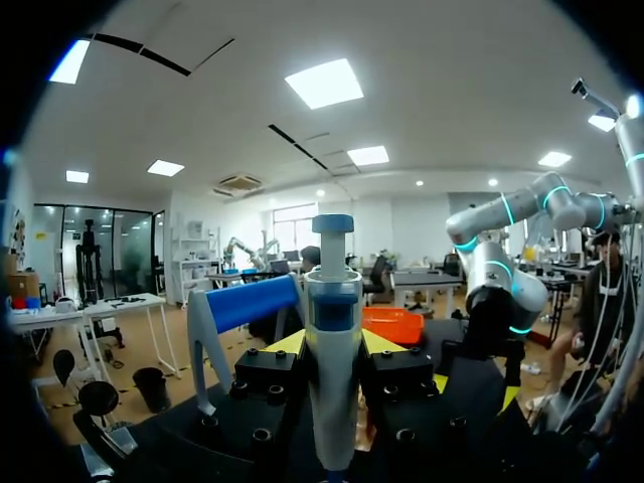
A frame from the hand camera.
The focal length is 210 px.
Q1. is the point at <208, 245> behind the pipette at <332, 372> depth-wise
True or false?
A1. True

